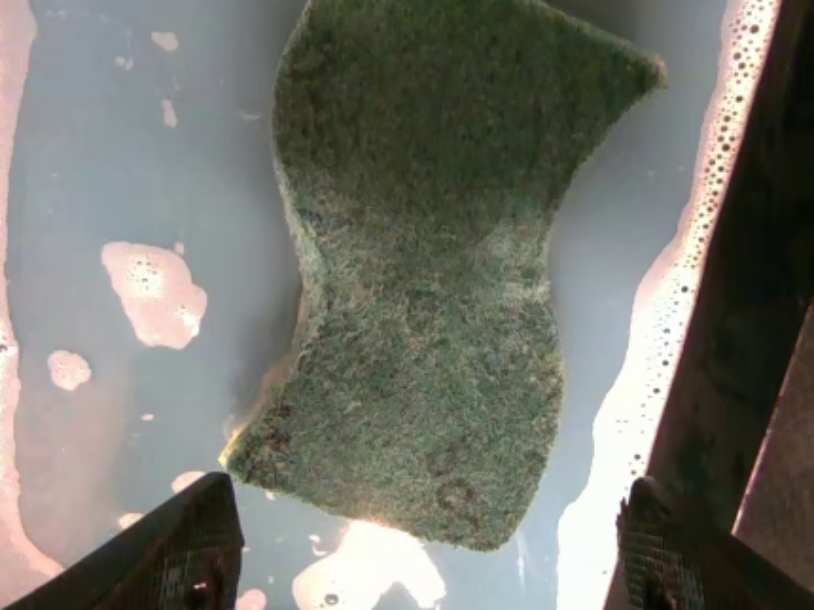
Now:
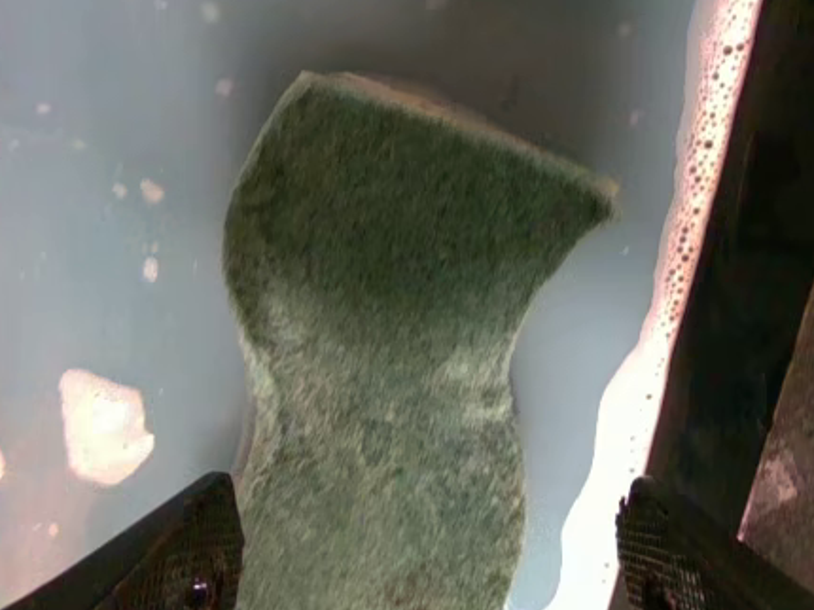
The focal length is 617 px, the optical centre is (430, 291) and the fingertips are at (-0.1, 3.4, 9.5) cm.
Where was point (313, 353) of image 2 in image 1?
[358, 226]
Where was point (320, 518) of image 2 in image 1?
[364, 389]
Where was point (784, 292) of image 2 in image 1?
out of view
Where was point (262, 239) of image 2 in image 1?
[310, 107]
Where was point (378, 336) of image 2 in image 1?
[424, 205]
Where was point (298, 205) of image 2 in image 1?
[347, 71]
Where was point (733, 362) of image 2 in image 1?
[776, 243]
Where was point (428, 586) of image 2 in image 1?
[468, 459]
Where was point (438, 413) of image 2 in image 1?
[479, 289]
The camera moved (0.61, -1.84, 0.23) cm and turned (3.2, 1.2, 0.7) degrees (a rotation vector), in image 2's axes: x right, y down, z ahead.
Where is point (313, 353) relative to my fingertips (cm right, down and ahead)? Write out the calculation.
Same point in image 1: (358, 226)
Lens distortion: small
With the camera's turn undone = (358, 226) rotated by (-3.2, -1.2, -0.7) degrees = (345, 262)
Shift in y = 262 − 353 = -91 px
Pixels from centre = 262 − 291 = -29 px
Depth = (focal length × move down − pixels from centre × move ahead) / shift = (617 × (-1.84) − (-29) × 0.23) / (-91) = (-1135.28 − (-6.67)) / (-91) = -1128.61 / (-91) = 12.4 cm
Right of the camera = (x − centre x) × depth / focal length = (313 − 430) × 12.4 / 617 = -2.4 cm
Down from the camera = (y − centre y) × depth / focal length = (353 − 291) × 12.4 / 617 = 1.2 cm
From the fingertips = (right, down, depth) − fingertips = (-2.4, 1.2, 12.4) − (-0.1, 3.4, 9.5) = (-2.3, -2.2, 2.9) cm
Between the fingers? no
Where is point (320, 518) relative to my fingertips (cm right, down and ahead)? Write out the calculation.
Same point in image 1: (364, 389)
Lens distortion: small
With the camera's turn undone = (364, 389) rotated by (-3.2, -1.2, -0.7) degrees = (352, 426)
Shift in y = 426 − 518 = -92 px
Pixels from centre = 426 − 291 = 135 px
Depth = (focal length × move down − pixels from centre × move ahead) / shift = (617 × (-1.84) − 135 × 0.23) / (-92) = (-1135.28 − 31.05) / (-92) = -1166.33 / (-92) = 12.7 cm
Right of the camera = (x − centre x) × depth / focal length = (320 − 430) × 12.7 / 617 = -2.3 cm
Down from the camera = (y − centre y) × depth / focal length = (518 − 291) × 12.7 / 617 = 4.7 cm
From the fingertips = (right, down, depth) − fingertips = (-2.3, 4.7, 12.7) − (-0.1, 3.4, 9.5) = (-2.2, 1.3, 3.2) cm
Between the fingers? no
